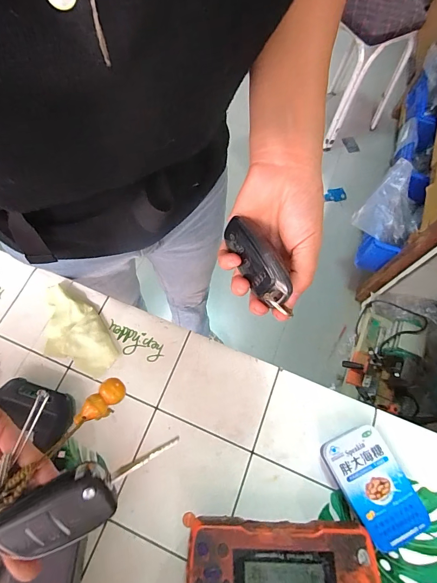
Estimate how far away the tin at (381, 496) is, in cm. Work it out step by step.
Endpoints: (343, 434), (409, 541)
True size ≈ 13.3 cm
Size in pixels = √((409 - 343)² + (541 - 434)²) = 126 px
Focal length ≈ 330 px
Depth = focal length × true size / size in pixels = 330 × 13.3 / 126 = 34.8 cm
